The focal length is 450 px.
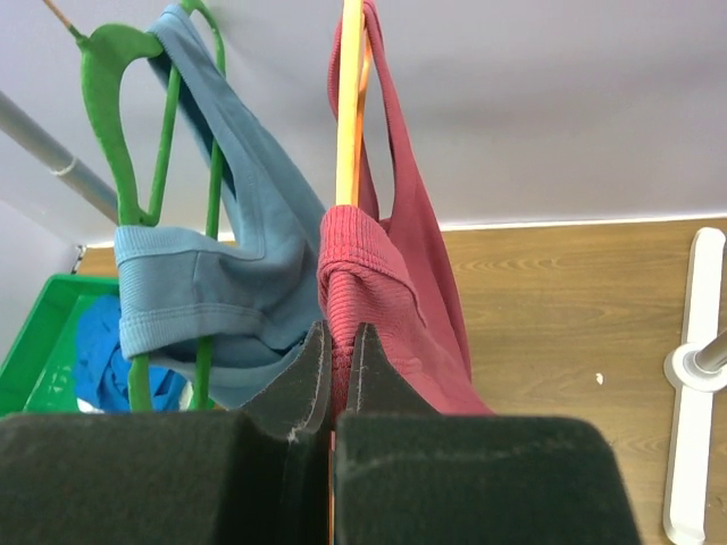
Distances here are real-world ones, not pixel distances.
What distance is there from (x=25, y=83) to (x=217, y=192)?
1.242 ft

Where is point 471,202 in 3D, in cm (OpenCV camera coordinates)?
(15.2, -10.4, 64.1)

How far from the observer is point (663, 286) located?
1.878ft

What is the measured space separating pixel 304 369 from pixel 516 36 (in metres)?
0.424

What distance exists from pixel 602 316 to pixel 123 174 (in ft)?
1.842

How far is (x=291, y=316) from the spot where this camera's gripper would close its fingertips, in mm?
255

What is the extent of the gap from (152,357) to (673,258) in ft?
2.072

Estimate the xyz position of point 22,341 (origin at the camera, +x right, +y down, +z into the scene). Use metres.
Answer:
(-0.560, 0.108, 0.717)

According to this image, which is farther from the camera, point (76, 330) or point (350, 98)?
point (76, 330)

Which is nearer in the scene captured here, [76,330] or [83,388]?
[83,388]

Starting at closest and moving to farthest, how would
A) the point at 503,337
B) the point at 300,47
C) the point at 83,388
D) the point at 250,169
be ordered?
the point at 250,169 → the point at 300,47 → the point at 503,337 → the point at 83,388

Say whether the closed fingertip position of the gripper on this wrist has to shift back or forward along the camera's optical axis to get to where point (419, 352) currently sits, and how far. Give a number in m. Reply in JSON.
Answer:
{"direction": "forward", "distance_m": 0.031}

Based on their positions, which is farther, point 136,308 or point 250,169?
point 250,169

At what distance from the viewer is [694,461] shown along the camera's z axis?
46.4cm

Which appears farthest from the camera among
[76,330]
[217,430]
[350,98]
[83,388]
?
[76,330]

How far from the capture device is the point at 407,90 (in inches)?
18.89

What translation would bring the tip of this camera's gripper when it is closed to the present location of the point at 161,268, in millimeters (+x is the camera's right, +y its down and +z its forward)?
(-102, -23, 86)

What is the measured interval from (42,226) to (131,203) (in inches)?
30.15

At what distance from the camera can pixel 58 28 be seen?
1.501 ft

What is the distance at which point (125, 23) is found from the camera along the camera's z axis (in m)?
0.444

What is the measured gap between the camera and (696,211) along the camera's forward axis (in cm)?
60.4

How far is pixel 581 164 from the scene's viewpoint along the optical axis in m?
0.549

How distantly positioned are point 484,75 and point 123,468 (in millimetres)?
493

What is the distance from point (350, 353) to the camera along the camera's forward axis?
0.116m

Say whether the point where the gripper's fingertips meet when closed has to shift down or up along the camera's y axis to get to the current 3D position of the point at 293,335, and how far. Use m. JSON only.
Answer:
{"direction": "down", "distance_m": 0.032}

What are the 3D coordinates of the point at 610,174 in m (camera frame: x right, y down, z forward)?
(0.309, -0.127, 0.560)

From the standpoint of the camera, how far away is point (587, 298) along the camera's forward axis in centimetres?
59.0
